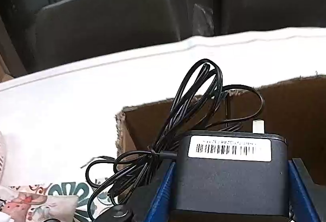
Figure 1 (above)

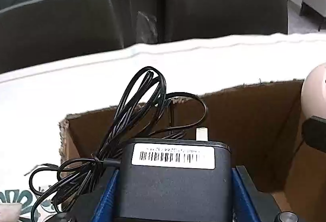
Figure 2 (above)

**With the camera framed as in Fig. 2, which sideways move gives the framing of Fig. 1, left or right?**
left

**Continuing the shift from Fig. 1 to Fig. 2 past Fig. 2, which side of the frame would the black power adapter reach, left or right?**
left

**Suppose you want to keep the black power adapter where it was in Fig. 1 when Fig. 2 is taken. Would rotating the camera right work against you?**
yes

